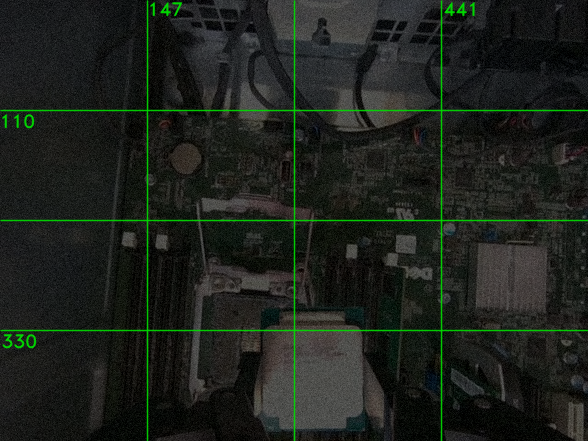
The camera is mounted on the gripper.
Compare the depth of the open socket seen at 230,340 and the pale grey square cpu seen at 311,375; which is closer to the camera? Comparing the open socket seen at 230,340 and the pale grey square cpu seen at 311,375, the smaller distance from the camera belongs to the pale grey square cpu.
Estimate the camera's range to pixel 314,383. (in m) Pixel 314,383 appears at a camera distance of 0.154 m.
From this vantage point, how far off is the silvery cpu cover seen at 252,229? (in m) In this image, the depth of the silvery cpu cover seen at 252,229 is roughly 0.236 m.
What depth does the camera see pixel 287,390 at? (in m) The z-distance from the camera to pixel 287,390 is 0.154 m.
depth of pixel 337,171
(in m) Measured from the camera, pixel 337,171 is 0.238 m away.
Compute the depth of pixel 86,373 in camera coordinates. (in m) The range from the camera to pixel 86,373 is 0.214 m.
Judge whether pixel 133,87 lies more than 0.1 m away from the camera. yep
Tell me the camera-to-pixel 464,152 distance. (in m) The z-distance from the camera to pixel 464,152 is 0.238 m.
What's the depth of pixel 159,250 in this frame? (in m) Pixel 159,250 has a depth from the camera of 0.226 m.
